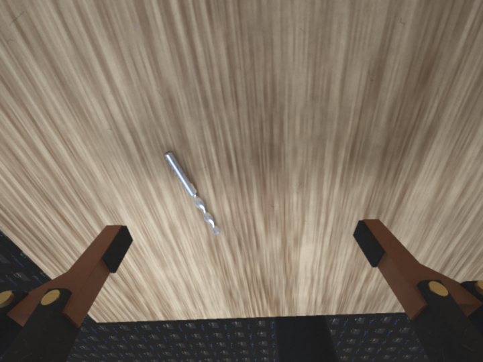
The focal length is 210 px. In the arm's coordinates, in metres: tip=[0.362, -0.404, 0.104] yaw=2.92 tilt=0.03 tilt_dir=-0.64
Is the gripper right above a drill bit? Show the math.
Drill bit: at (190, 188)
Going straight down, the gripper lands at: (243, 184)
Gap right in the picture ≈ -0.032 m
Gap up in the picture ≈ 0.001 m
Picture right, in the arm's axes = (cos(yaw), sin(yaw)) = (cos(2.92), sin(2.92)) = (-0.976, 0.220)
Picture up, in the arm's axes = (-sin(yaw), cos(yaw)) = (-0.220, -0.976)
Move = gap right * picture right + gap up * picture up = -0.032 * (-0.976, 0.220) + 0.001 * (-0.220, -0.976) = (0.031, -0.008) m
Goal = tip + move = (0.362, -0.404) + (0.031, -0.008) = (0.393, -0.412) m
Length of the move = sqrt(0.031^2 + (-0.008)^2) = 0.032 m
Lined up (within 0.02 m)? 0.032 >= 0.02, so no
